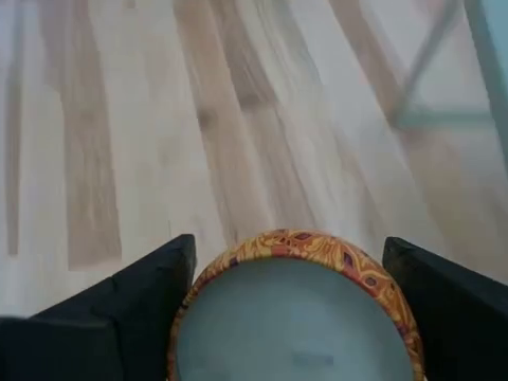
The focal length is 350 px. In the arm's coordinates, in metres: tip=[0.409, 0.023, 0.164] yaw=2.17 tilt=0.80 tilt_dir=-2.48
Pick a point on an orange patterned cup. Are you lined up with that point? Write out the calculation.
Orange patterned cup: at (295, 307)
Going straight down, the gripper lands at: (290, 250)
Error right in the picture ~ 0.000 m
Error up in the picture ~ -0.021 m
Picture right, in the arm's axes = (cos(yaw), sin(yaw)) = (cos(2.17), sin(2.17)) = (-0.564, 0.826)
Picture up, in the arm's axes = (-sin(yaw), cos(yaw)) = (-0.826, -0.564)
Move = error right * picture right + error up * picture up = 0.000 * (-0.564, 0.826) + (-0.021) * (-0.826, -0.564) = (0.017, 0.012) m
New position = tip + move = (0.409, 0.023) + (0.017, 0.012) = (0.426, 0.035) m
Length of the move = sqrt(0.017**2 + 0.012**2) = 0.021 m
Lined up (within 0.02 m)? 0.021 >= 0.02, so no
